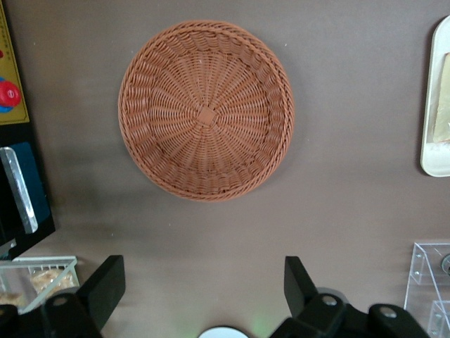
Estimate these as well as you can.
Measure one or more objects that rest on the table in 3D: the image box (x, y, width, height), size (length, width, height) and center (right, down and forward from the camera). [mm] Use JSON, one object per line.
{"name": "round wicker basket", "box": [118, 21, 176, 180], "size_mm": [283, 282, 58], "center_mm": [-36, -91, 474]}

